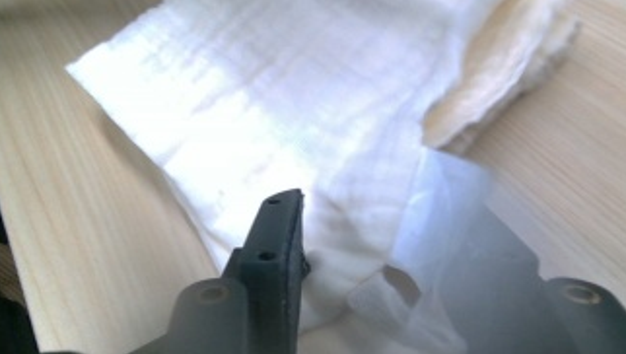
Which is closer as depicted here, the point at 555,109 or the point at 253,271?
the point at 253,271

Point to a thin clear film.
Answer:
(436, 247)

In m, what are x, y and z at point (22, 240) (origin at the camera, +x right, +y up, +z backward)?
(-0.104, -0.023, -0.155)

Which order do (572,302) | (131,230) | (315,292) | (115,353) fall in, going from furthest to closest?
1. (131,230)
2. (115,353)
3. (315,292)
4. (572,302)

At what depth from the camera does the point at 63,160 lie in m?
0.171

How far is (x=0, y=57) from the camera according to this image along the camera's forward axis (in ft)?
0.714

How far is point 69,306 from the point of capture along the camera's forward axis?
0.136 metres

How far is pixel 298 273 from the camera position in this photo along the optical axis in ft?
0.284

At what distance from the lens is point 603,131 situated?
0.125 metres

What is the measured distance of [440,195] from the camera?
95 mm

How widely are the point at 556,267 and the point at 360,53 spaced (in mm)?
98

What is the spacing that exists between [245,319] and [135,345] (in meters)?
0.079

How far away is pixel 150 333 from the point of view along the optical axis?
124 mm

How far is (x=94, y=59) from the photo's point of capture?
18.5cm

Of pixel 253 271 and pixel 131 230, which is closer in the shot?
pixel 253 271

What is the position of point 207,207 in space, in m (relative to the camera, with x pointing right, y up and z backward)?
(-0.032, -0.009, -0.129)

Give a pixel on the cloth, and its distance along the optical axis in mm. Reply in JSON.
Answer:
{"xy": [310, 92], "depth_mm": 151}

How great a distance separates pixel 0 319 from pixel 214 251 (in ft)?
0.566
